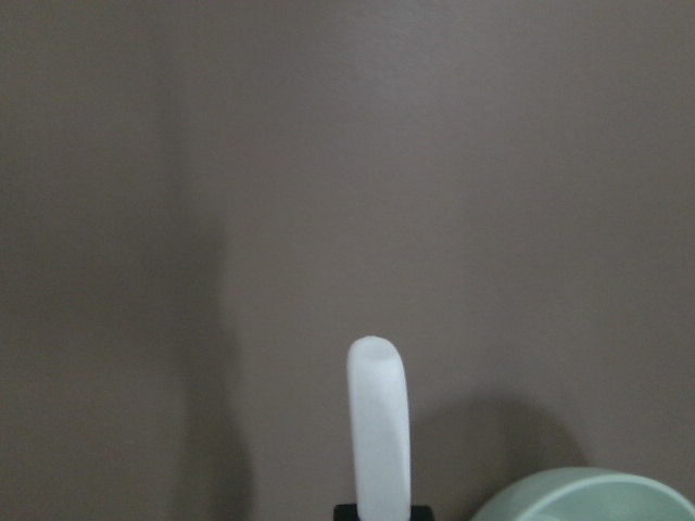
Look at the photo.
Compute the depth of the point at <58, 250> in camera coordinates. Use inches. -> approximately 8.6 in
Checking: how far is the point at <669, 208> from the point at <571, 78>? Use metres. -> approximately 0.096 m
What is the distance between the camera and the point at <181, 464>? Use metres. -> approximately 0.226 m
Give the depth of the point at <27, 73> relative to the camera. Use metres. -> approximately 0.217 m
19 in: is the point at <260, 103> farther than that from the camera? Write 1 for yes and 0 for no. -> 0
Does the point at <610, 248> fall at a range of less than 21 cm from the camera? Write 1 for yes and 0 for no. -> 0
